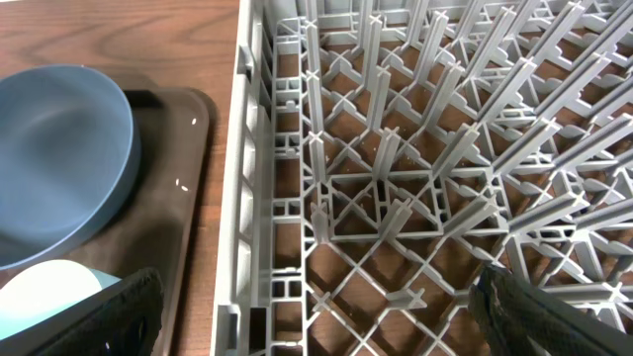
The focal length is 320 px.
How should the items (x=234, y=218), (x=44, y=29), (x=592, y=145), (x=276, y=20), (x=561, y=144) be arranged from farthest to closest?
(x=44, y=29) → (x=276, y=20) → (x=561, y=144) → (x=592, y=145) → (x=234, y=218)

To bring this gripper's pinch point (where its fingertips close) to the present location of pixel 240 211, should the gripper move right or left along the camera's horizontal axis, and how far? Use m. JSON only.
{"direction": "left", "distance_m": 0.046}

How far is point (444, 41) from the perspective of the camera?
35.4 centimetres

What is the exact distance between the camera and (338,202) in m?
0.285

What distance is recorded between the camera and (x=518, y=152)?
0.801 feet

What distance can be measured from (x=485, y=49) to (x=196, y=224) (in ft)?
1.012

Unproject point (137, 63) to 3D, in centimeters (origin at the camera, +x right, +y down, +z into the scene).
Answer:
(-21.0, -13.5, 38.1)

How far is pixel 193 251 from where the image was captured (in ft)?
0.947

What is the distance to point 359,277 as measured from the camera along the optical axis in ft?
0.875

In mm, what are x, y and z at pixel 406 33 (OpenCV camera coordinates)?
(102, -157, 351)

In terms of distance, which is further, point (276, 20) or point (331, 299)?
point (276, 20)

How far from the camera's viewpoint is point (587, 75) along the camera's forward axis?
24.4 cm

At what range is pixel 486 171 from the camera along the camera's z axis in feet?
0.915

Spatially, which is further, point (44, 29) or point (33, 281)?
point (44, 29)

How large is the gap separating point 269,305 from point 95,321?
194 millimetres

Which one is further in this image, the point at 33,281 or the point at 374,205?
the point at 374,205

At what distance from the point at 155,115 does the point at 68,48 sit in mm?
172

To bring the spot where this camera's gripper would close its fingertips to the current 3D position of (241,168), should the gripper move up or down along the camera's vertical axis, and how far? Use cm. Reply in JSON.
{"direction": "up", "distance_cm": 4.0}

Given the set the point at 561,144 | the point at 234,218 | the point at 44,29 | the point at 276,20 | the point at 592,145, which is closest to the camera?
the point at 234,218

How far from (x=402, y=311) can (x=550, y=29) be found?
0.893ft

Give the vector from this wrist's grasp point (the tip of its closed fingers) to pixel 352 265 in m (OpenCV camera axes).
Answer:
(0.031, 0.036, 0.160)

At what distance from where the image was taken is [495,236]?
0.265 meters

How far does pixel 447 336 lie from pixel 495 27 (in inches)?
10.02

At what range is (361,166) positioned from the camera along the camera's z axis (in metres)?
0.296

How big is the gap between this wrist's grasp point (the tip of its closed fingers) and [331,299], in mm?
179

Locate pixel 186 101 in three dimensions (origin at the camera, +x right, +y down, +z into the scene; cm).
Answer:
(-13.7, -8.1, 34.6)

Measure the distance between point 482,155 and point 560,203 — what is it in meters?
0.091
